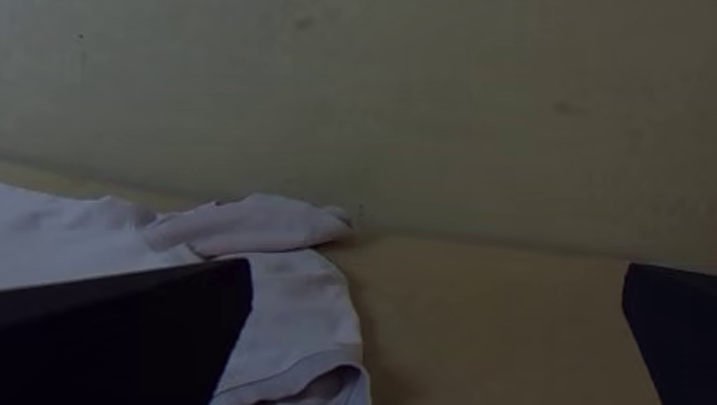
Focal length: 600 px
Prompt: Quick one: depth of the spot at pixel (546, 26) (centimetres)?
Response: 51.4 centimetres.

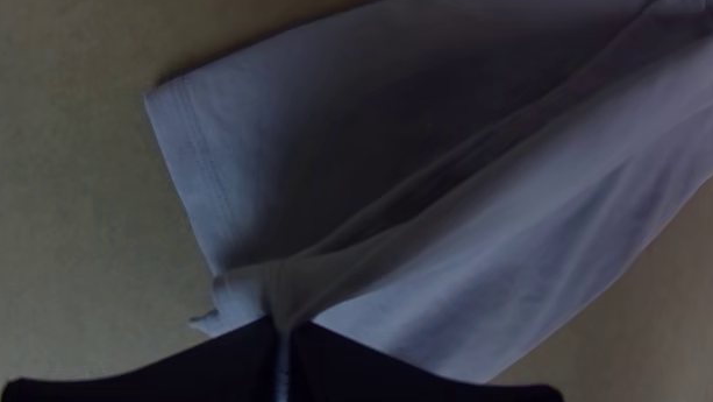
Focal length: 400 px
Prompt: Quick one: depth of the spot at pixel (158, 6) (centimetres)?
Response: 16.1 centimetres.

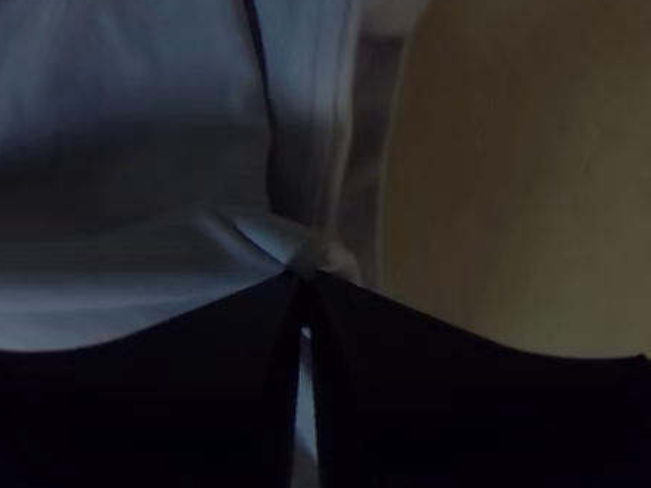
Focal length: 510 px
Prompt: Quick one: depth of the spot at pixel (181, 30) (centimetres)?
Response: 11.0 centimetres.

